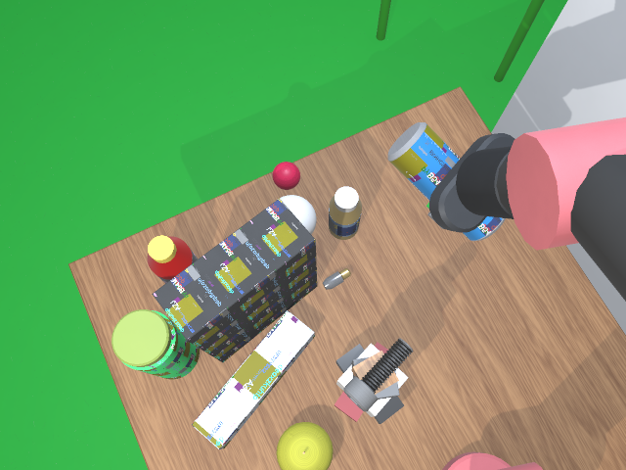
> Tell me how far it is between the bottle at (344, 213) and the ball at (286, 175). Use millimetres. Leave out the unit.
119
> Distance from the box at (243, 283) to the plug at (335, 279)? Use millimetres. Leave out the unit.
222
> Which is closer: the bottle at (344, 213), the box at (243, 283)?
box
